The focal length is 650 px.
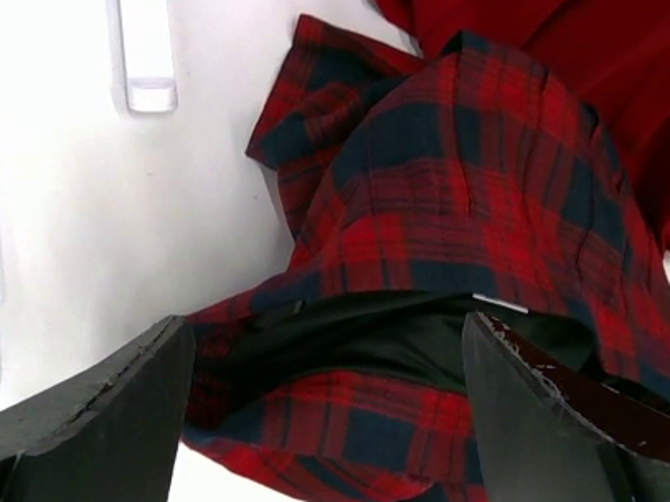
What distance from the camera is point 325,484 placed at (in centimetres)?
33.3

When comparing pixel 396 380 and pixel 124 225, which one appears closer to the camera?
pixel 396 380

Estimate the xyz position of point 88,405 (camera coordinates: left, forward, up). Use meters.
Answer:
(0.035, 0.090, -0.022)

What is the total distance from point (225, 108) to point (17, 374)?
0.206 metres

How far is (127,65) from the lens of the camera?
0.393m

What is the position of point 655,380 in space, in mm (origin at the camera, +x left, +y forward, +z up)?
(-183, 365, -74)

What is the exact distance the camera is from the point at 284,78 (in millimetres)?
439

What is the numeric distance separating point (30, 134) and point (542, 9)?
320 mm

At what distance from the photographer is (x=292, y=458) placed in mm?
320

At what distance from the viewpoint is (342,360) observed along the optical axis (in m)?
0.330

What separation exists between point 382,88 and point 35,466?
1.119ft

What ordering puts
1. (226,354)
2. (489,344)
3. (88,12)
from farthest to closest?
(88,12) > (226,354) > (489,344)

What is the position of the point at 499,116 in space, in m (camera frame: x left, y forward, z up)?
(-0.091, 0.358, 0.075)

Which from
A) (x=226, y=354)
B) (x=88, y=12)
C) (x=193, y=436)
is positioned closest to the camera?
(x=193, y=436)

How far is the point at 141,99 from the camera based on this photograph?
0.389 metres

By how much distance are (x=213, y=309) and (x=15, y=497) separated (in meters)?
0.259

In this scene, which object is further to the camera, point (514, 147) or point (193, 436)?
point (514, 147)

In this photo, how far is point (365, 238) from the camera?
0.995 ft

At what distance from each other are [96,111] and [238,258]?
127 millimetres

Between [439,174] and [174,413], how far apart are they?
0.223 m

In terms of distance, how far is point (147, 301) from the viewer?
1.277 ft

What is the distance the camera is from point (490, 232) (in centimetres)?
31.3

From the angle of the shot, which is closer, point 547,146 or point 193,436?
point 193,436
